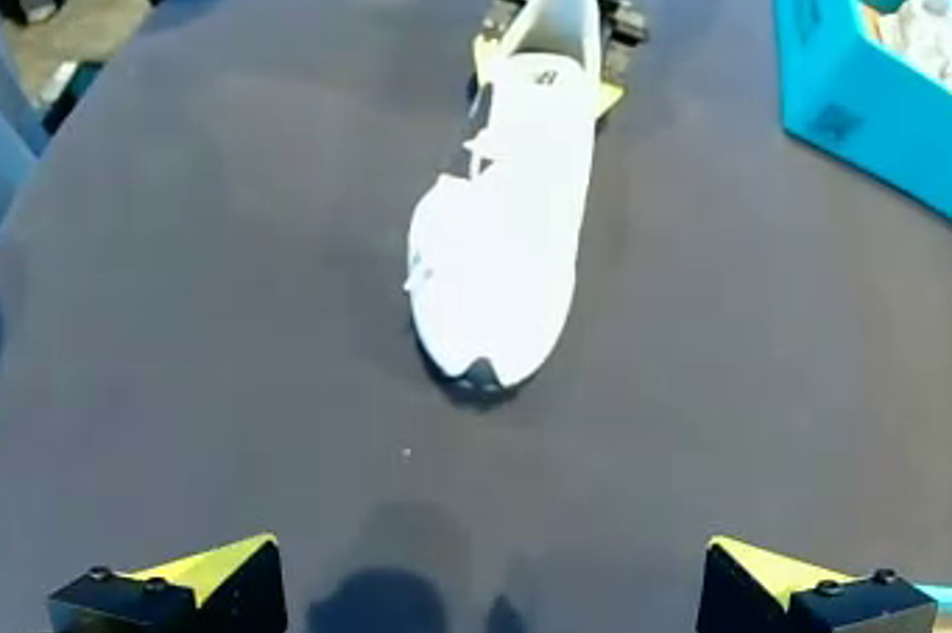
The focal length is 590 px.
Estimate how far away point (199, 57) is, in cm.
44.3
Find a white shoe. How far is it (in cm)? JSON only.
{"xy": [495, 227], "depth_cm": 33.1}
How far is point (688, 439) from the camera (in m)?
0.38
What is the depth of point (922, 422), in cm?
41.1
